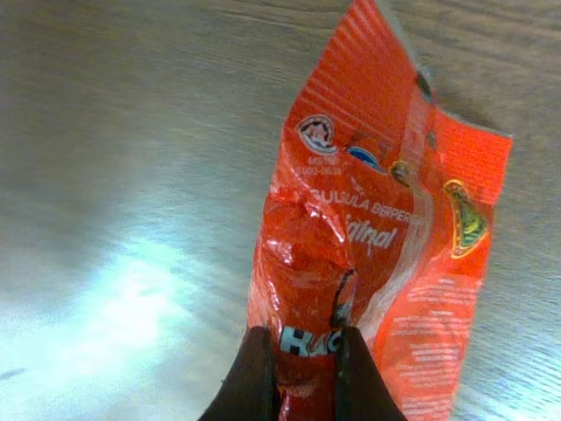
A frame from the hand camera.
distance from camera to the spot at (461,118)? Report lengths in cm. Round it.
15 centimeters.
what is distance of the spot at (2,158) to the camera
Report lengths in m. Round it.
0.28 meters.
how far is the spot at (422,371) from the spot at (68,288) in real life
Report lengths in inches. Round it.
9 inches.
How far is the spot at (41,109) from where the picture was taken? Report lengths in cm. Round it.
26 centimeters.
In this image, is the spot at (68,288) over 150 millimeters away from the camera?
Yes.
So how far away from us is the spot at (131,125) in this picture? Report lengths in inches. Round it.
9 inches.
